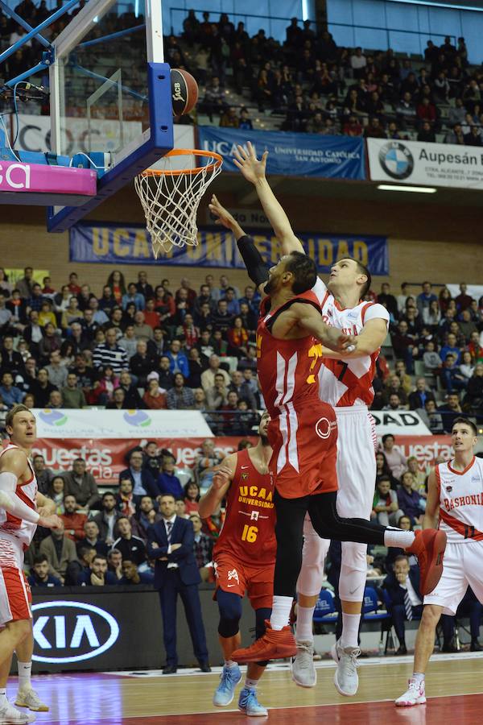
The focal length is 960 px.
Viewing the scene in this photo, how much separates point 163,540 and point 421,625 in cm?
543

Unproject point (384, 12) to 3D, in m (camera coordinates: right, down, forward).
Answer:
(4.21, -10.30, 28.36)

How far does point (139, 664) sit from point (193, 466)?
513cm

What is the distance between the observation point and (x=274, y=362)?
6.05 meters

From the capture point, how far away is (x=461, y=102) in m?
26.9

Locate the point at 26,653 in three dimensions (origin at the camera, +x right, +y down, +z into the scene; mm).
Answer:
(-1740, 2351, 7777)

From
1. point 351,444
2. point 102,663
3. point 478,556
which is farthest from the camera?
point 102,663

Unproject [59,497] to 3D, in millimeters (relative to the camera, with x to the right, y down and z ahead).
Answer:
(-2786, 2061, 14711)

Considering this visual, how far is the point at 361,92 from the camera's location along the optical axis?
25.6 m

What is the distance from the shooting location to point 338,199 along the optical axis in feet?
89.0

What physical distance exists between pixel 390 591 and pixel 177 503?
11.0 feet

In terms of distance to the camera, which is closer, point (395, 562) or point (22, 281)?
point (395, 562)

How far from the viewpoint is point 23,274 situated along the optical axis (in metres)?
23.1

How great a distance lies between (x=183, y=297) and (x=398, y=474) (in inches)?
260

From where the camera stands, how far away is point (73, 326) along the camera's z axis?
1872 cm

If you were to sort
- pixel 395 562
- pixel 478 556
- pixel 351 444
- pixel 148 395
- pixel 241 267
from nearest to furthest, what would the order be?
pixel 351 444 < pixel 478 556 < pixel 395 562 < pixel 148 395 < pixel 241 267

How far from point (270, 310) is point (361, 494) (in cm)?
146

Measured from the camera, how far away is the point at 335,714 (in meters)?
6.41

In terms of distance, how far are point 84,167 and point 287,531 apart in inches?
136

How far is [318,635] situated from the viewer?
43.7 ft

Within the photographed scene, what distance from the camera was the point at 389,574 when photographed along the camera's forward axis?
46.4 feet

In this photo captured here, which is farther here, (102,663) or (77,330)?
(77,330)

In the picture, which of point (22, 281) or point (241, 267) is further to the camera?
point (241, 267)
